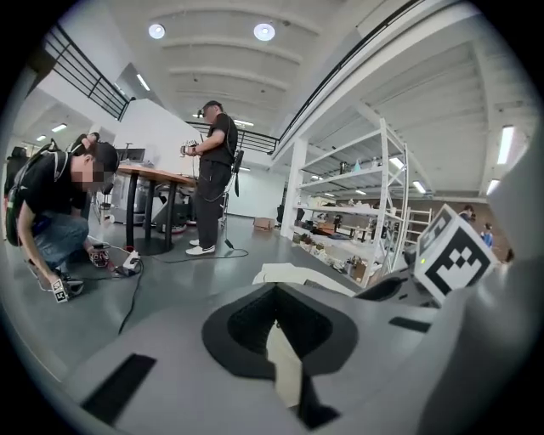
Operator: Compared to the spot at 305,152, how much farther from the lens is the spot at 280,163, in feet? Number only.
Robot: 5.8
Operator: I want the one farther from the camera, the spot at 350,281 or the spot at 340,115.
Robot: spot at 340,115
Operator: Tell me the distance between the camera and the spot at 325,261. Use feet. Number only.
Robot: 6.1
